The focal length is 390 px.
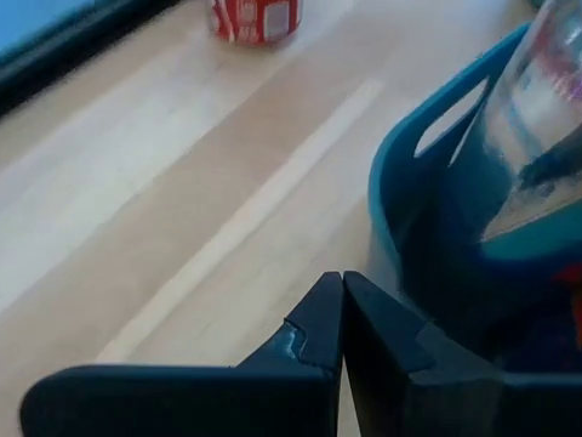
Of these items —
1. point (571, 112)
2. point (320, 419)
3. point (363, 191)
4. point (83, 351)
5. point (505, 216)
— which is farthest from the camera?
point (363, 191)

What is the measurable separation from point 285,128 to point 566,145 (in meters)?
0.169

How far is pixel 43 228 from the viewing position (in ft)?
0.632

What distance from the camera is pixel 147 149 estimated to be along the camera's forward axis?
217mm

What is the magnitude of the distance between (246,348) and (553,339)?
11.3cm

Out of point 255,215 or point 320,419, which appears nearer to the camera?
point 320,419

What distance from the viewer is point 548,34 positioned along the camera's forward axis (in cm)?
7.2

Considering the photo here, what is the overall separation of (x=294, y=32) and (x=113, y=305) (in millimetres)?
208

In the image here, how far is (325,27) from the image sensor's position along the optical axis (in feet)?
0.895

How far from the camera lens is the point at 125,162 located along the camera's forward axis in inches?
8.38

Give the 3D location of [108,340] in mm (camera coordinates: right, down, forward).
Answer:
(-79, 53, 168)

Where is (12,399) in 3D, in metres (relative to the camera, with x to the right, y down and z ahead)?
(-0.112, 0.073, 0.156)

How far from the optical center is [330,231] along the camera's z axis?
7.75 inches

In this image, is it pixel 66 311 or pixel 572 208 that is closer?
pixel 572 208

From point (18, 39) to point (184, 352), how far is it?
0.701ft

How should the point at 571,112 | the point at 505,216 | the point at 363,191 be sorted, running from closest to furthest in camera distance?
the point at 571,112, the point at 505,216, the point at 363,191

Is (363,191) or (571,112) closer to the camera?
(571,112)

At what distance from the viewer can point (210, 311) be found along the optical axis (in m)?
0.176

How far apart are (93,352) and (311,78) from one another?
0.634ft

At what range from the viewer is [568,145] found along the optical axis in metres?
0.072

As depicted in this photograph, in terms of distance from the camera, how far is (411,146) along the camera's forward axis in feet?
0.429

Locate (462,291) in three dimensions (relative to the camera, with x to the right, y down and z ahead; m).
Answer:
(0.054, 0.023, 0.124)

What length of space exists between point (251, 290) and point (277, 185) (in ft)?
0.194
